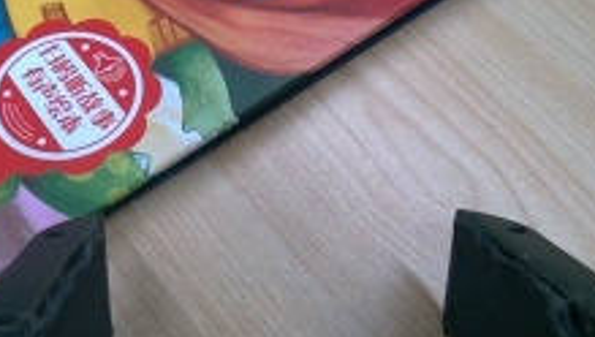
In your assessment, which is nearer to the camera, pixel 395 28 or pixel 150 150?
pixel 150 150

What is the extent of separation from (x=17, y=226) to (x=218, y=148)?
0.04m

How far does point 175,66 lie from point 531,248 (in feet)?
0.27

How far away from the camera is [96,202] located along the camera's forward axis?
11.1 cm

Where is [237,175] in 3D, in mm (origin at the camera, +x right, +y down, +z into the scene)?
(-12, 2, 120)

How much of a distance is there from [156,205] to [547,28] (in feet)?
0.33

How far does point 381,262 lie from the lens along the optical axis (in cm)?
11.5

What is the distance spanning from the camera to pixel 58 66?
0.411ft

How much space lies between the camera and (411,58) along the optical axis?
0.14 m

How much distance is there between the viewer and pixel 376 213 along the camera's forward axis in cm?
12.0

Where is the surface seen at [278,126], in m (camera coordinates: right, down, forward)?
(-0.004, -0.009, 0.127)

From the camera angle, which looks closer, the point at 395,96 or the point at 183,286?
the point at 183,286

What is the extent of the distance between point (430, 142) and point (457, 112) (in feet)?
0.03

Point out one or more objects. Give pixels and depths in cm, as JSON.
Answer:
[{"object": "red seal", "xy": [69, 96], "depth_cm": 12.2}]

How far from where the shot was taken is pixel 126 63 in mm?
127

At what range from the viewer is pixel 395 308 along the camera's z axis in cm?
11.1

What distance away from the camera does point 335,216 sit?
118mm

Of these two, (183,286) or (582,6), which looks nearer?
(183,286)
